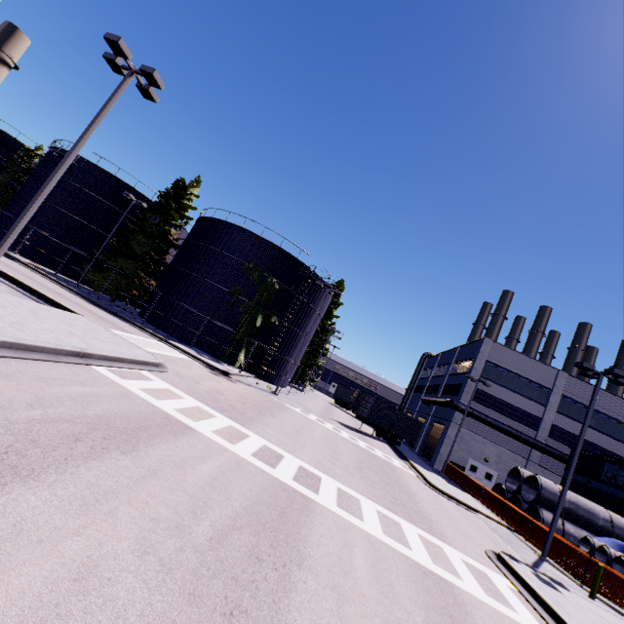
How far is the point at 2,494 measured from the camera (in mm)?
3682

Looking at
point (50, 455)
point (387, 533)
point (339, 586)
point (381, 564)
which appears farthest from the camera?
point (387, 533)

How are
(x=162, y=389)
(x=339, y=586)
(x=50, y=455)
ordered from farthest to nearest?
(x=162, y=389) → (x=339, y=586) → (x=50, y=455)

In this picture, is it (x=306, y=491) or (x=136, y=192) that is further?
(x=136, y=192)

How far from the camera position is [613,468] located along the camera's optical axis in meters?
24.5

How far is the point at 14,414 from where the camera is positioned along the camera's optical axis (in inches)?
209

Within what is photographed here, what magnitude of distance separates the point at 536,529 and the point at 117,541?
70.9ft

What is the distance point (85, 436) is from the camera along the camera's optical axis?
5.77m

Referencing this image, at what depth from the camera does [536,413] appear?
1284 inches

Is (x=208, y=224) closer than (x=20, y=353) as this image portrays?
No

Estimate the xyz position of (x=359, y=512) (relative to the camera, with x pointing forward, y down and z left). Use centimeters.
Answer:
(909, 583, -138)

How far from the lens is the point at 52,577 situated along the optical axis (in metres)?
3.06

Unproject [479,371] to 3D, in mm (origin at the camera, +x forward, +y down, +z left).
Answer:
(33875, 6510, -18155)

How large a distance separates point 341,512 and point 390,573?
82.3 inches

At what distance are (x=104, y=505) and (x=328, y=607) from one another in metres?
3.54

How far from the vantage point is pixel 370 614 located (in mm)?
4918

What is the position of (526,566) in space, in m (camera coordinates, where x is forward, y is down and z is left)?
(11.41, 9.33, -7.83)

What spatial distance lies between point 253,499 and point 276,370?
25.6 meters

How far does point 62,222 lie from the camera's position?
33156 millimetres

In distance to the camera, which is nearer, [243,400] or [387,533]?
[387,533]

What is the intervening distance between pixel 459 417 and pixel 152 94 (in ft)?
118

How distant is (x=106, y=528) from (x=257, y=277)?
87.1ft

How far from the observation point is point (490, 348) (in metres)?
34.6
